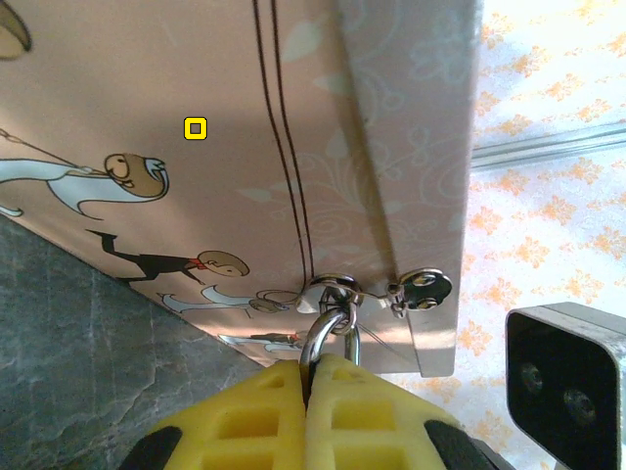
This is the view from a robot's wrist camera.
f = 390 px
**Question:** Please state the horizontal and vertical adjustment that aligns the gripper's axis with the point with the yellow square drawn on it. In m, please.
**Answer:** Left: 0.017 m, up: 0.062 m

